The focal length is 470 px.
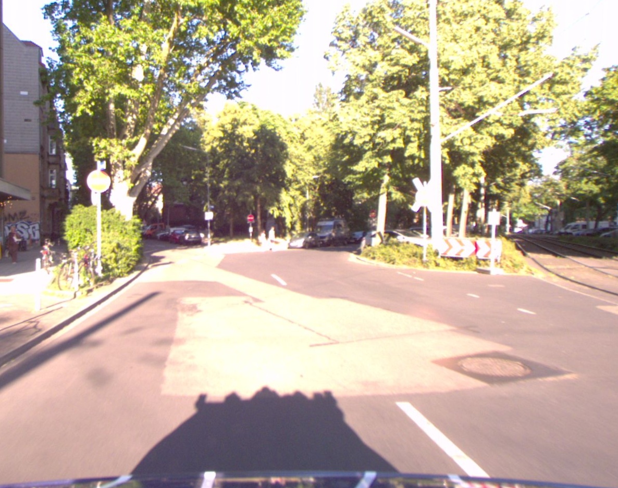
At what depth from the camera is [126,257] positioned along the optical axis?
48.7 ft

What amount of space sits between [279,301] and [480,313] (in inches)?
163

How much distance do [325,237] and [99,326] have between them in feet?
126

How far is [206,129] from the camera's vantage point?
75461mm

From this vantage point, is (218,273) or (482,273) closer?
(482,273)

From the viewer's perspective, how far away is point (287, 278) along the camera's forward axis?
1654 centimetres

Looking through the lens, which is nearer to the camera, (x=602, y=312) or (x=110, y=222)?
(x=602, y=312)

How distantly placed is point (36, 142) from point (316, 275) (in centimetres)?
3296

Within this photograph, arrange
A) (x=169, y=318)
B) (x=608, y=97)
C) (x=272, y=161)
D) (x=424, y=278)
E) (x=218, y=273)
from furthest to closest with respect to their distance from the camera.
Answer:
1. (x=272, y=161)
2. (x=608, y=97)
3. (x=218, y=273)
4. (x=424, y=278)
5. (x=169, y=318)

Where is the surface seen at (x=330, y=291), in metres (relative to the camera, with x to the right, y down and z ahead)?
(0.42, 1.29, 13.36)

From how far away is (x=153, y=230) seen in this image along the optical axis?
218 feet

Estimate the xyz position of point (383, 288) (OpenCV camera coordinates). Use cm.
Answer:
(186, 124, 1391)

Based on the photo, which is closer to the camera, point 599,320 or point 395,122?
point 599,320

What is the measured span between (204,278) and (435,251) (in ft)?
31.5

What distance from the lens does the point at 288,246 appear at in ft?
136

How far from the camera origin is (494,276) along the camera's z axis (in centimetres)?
1578

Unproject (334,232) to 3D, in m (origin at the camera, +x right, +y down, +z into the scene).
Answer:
(1.86, -1.16, 46.65)

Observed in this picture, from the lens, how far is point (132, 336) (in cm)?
718

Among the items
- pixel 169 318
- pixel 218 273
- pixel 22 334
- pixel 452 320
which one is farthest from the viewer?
pixel 218 273

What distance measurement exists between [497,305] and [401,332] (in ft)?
12.3

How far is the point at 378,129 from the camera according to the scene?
22663 millimetres

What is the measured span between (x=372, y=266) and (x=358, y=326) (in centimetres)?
1352

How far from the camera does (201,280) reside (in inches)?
595
